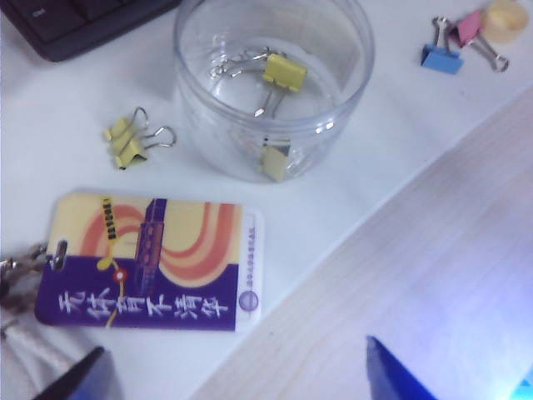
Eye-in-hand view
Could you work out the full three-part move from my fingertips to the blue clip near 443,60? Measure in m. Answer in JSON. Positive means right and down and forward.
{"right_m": 0.126, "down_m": -0.036, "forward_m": 0.217}
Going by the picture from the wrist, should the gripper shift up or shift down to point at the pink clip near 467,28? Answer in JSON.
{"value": "up"}
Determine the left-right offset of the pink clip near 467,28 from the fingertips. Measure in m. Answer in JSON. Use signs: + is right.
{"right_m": 0.148}
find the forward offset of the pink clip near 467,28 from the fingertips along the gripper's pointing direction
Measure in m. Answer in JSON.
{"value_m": 0.240}
